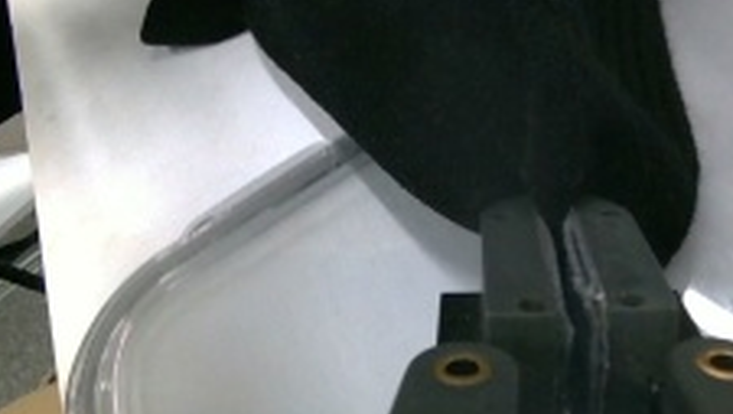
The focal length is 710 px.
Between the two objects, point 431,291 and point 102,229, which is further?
point 102,229

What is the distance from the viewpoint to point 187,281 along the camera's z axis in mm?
180

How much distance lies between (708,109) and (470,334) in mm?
89

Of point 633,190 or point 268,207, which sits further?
point 268,207

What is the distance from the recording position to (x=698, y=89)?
13.9cm

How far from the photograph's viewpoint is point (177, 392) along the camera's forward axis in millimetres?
162

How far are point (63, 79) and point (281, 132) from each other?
112mm

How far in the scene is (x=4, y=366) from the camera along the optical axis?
1312 millimetres

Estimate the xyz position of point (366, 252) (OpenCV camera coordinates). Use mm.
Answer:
(1, 10, 158)

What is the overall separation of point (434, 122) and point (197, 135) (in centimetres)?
10.2

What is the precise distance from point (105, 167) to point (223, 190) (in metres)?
0.050

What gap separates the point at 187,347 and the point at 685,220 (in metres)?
0.112

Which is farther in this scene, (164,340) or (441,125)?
(164,340)

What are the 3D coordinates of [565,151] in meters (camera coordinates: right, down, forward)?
(0.027, -0.008, 0.093)

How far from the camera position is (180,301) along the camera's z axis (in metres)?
0.177

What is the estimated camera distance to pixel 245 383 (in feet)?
0.507

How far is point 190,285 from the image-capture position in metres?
0.179

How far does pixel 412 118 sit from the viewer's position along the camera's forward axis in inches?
5.38

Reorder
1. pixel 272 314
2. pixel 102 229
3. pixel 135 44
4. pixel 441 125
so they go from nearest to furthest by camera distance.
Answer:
pixel 441 125 < pixel 272 314 < pixel 102 229 < pixel 135 44

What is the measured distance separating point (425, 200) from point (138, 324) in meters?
0.079

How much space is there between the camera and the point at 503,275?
0.076 m

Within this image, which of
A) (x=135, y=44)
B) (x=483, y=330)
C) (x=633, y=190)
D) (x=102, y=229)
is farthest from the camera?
(x=135, y=44)

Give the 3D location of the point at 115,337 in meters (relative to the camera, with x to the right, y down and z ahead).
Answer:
(-0.058, 0.031, 0.178)
